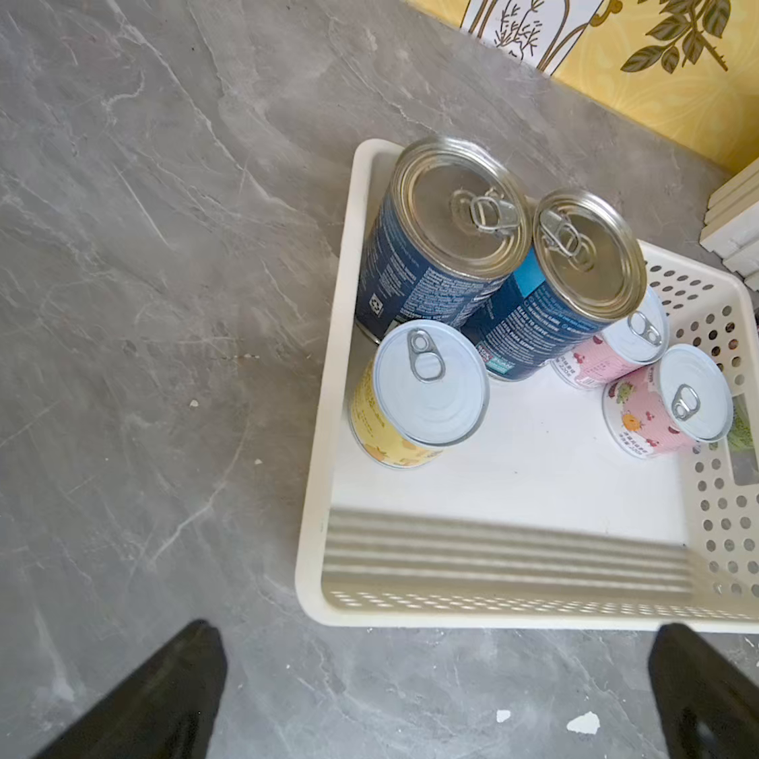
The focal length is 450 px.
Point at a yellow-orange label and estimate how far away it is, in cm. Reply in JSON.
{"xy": [392, 450], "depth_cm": 27.6}
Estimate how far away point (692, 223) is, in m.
0.53
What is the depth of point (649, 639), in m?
0.34
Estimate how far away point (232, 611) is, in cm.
25.1
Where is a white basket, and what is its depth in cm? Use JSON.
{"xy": [536, 531], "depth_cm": 33.4}
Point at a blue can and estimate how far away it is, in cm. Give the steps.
Pixel: (446, 242)
Edge pixels: (374, 222), (507, 276)
Span in pixels = √((507 − 374)² + (276 − 222)²) = 144 px
Actual span ≈ 7.9 cm
Depth = focal length × actual span / span in pixels = 450 × 7.9 / 144 = 24.7 cm
